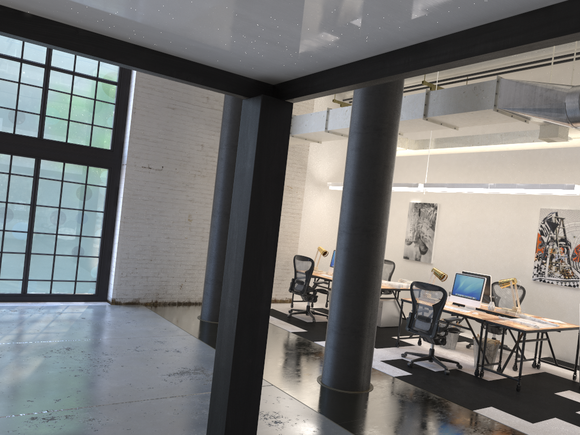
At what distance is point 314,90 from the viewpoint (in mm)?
1966

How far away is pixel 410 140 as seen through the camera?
851cm

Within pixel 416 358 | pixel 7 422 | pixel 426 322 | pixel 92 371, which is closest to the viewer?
pixel 7 422

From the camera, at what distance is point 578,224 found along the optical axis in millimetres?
7665

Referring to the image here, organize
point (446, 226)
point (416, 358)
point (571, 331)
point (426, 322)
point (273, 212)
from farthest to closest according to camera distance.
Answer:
point (446, 226) > point (571, 331) > point (416, 358) > point (426, 322) > point (273, 212)

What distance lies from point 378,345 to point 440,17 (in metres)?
6.54

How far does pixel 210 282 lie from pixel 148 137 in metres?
2.65

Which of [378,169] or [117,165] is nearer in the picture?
[378,169]

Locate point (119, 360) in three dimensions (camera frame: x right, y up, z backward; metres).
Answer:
(-1.82, -1.45, -5.37)

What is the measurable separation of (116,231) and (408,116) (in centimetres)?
504

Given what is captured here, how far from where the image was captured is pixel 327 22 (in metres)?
1.47

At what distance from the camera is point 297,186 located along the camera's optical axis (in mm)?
10110

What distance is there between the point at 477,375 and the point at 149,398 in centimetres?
405

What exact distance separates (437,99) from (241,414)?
4453 mm

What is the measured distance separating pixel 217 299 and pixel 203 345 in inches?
57.0

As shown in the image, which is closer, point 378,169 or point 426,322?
point 378,169

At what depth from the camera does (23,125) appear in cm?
755

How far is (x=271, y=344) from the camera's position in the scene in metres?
6.75

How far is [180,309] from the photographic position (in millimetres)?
8399

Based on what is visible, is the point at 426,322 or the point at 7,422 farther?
the point at 426,322

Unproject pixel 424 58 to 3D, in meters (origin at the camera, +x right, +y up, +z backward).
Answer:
(0.41, 0.50, -1.52)

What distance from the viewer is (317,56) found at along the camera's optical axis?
178 centimetres

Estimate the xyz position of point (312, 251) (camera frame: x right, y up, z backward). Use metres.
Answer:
(0.48, -0.54, -10.46)
